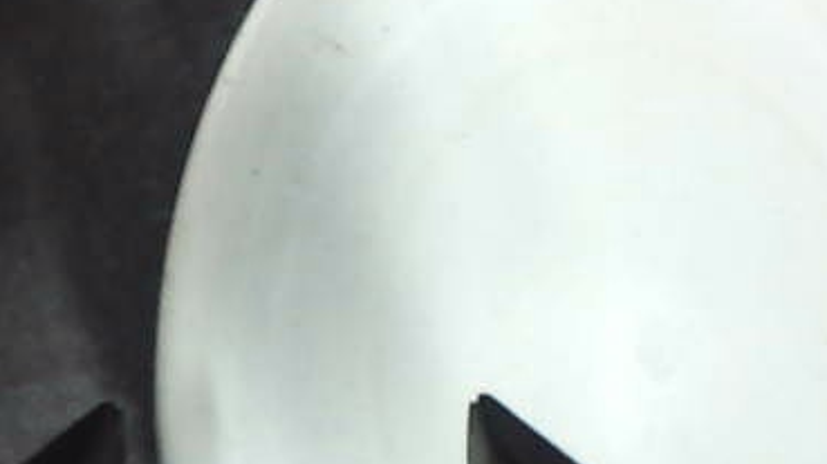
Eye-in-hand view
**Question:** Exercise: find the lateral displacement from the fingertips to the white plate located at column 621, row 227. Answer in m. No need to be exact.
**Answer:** 0.06 m to the right

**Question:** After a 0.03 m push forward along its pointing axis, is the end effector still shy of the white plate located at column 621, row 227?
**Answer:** yep

